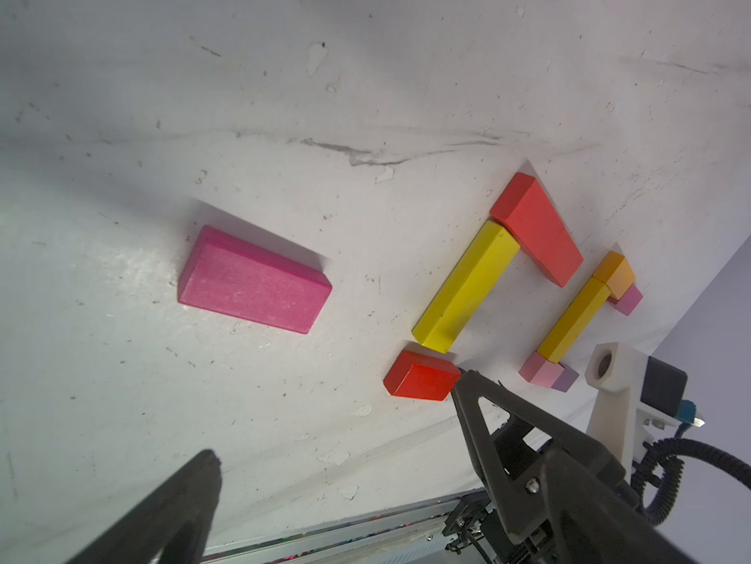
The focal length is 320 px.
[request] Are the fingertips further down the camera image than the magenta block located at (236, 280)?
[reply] Yes.
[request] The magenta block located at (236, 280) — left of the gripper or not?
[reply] yes
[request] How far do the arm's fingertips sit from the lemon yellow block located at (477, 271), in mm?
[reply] My estimate: 143 millimeters.
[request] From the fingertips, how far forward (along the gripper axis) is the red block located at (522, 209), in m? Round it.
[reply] Approximately 0.14 meters.
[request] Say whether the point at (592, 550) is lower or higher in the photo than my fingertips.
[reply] In the photo, the point at (592, 550) appears lower than the fingertips.
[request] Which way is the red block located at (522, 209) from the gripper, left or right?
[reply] The red block located at (522, 209)? right.
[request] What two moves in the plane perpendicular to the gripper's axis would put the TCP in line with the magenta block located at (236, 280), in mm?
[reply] Move the gripper 62 millimeters to the left and 29 millimeters up.
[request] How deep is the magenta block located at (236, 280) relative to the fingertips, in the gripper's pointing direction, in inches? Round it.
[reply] 2 inches or so.
